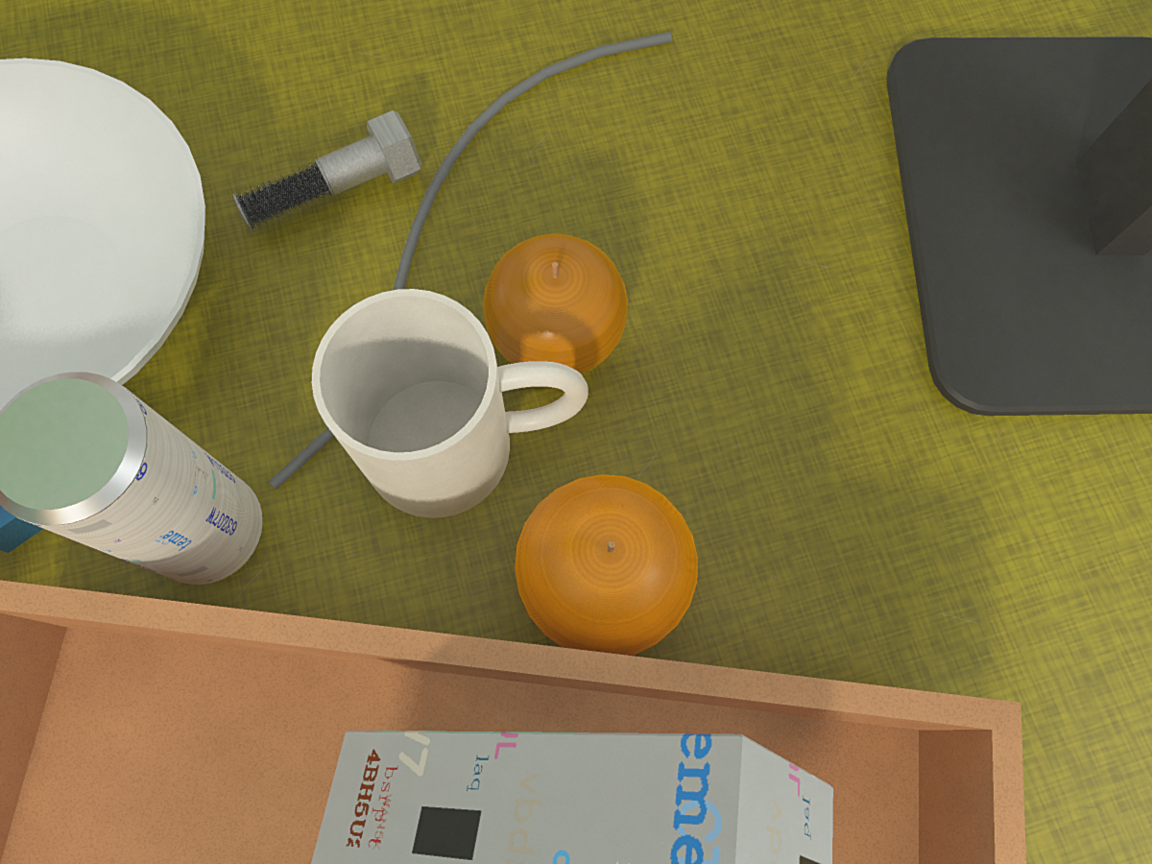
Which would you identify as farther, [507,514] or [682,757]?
[507,514]

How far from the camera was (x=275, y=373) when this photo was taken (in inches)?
17.81

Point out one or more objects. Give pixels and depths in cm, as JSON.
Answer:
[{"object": "mug", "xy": [424, 396], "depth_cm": 44.6}, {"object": "bolt", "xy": [338, 171], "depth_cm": 46.1}]

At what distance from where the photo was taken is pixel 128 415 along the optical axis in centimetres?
30.5

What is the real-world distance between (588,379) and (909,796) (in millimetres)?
235

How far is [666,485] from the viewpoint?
43.8 cm

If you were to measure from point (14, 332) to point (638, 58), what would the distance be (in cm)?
35.4

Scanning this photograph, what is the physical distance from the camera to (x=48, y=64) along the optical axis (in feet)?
1.459

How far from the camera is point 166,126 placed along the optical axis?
43.6 cm

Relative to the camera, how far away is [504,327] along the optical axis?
41.0cm

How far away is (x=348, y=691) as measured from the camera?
404mm

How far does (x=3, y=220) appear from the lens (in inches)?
18.55

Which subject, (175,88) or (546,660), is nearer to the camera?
(546,660)

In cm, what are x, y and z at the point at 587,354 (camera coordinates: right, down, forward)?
(0.5, -3.5, 41.3)

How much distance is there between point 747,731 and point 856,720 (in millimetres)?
47

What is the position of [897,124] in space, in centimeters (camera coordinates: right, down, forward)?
(17.2, -16.5, 49.4)

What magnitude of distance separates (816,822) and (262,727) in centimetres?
24.3
